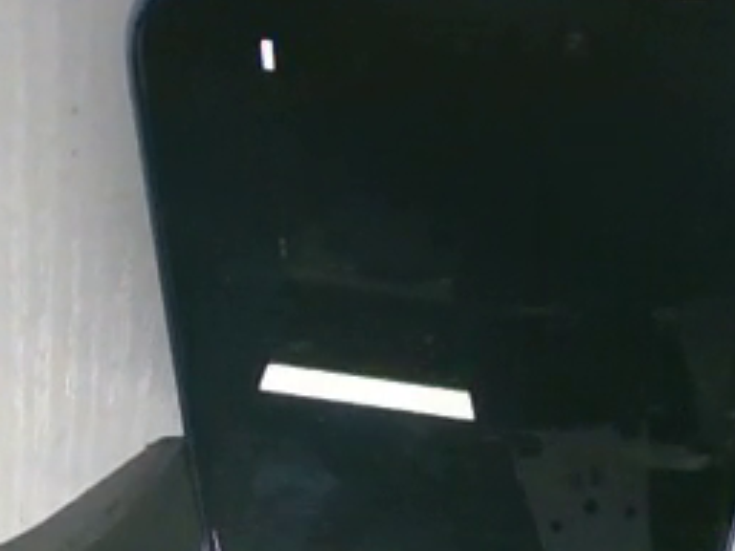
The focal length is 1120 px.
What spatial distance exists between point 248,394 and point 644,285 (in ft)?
0.160

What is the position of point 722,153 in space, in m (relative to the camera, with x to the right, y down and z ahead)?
(0.036, -0.012, 0.112)

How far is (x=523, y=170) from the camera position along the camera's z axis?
0.379ft

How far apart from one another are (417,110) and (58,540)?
0.054m

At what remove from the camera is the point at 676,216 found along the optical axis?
0.382ft

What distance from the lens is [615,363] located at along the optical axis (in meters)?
0.128

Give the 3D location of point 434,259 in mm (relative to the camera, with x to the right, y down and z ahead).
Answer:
(8, -2, 123)

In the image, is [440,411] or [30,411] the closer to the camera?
[440,411]

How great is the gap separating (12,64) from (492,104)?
2.13 inches

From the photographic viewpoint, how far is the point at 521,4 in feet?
0.349

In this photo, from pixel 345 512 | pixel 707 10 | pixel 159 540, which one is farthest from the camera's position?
pixel 345 512

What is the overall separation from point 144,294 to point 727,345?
0.235 ft

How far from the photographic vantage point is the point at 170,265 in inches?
4.98

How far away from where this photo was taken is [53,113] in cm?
13.1

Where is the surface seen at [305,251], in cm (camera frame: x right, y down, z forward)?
(-0.6, -0.3, 12.4)

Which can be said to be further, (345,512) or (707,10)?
(345,512)

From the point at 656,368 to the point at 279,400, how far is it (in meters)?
0.045

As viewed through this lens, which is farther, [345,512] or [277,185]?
[345,512]

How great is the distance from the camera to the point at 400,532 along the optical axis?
14.6 cm

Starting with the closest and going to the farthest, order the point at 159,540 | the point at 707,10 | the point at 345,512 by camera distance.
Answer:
1. the point at 707,10
2. the point at 159,540
3. the point at 345,512

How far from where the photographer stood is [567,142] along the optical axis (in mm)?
113

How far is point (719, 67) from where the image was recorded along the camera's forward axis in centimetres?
10.7
